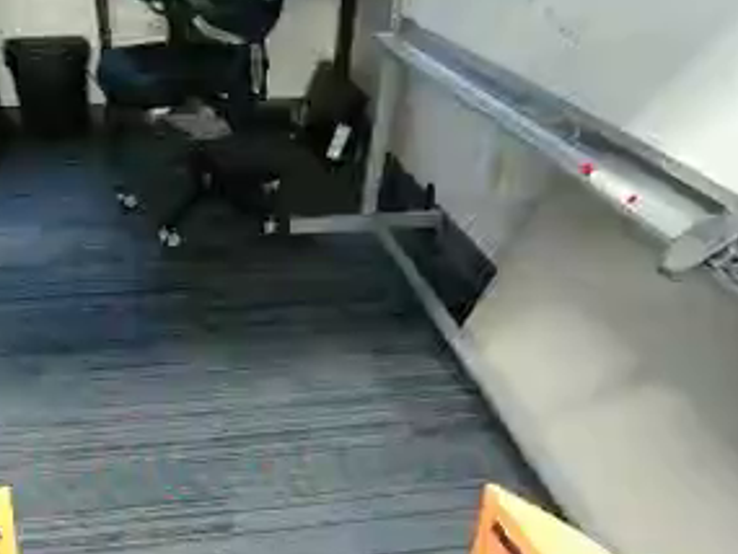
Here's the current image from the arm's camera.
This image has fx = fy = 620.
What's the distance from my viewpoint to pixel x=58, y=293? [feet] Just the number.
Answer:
6
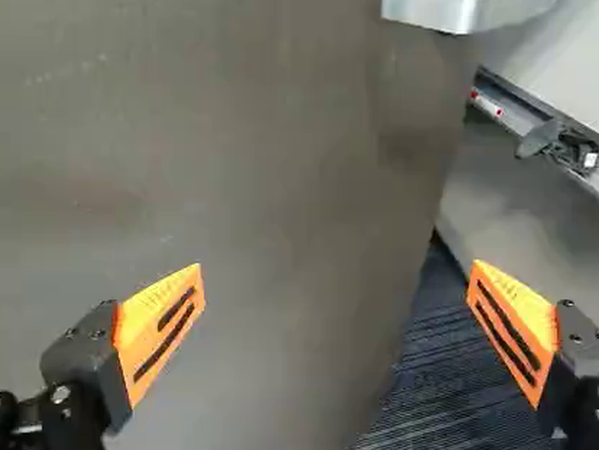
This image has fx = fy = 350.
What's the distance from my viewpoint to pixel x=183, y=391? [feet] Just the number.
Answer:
1
